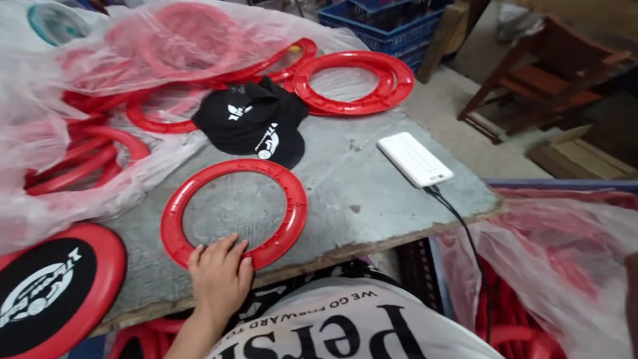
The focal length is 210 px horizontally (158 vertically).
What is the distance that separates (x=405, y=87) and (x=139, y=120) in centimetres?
71.5

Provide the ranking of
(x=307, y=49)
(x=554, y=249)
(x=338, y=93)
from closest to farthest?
(x=338, y=93)
(x=307, y=49)
(x=554, y=249)

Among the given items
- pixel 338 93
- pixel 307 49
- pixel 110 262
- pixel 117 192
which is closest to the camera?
pixel 110 262

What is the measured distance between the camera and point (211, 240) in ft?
1.320

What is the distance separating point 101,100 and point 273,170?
1.882 ft

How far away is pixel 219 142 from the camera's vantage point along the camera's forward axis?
1.655 feet

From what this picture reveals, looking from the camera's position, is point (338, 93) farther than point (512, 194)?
No

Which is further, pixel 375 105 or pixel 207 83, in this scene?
pixel 207 83

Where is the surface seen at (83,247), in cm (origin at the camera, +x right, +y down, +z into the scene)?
(-47.7, 18.2, 39.9)

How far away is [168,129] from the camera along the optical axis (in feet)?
1.751

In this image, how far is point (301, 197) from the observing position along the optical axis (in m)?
0.410

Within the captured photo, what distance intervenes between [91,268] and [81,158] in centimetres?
35.7

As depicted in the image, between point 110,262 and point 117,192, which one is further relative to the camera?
point 117,192

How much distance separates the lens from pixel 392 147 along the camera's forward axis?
0.427 meters

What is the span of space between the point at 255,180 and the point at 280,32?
1.676 feet

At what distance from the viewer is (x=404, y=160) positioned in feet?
1.353

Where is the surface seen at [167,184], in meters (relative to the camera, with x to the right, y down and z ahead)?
(-0.361, 0.015, 0.474)

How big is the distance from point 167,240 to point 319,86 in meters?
0.592

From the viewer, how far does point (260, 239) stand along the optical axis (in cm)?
38.9

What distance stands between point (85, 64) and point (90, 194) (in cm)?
44.3

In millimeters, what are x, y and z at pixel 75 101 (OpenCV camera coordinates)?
(-696, -293, 524)

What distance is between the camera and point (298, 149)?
0.478 metres

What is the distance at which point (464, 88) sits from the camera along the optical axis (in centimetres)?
132.3
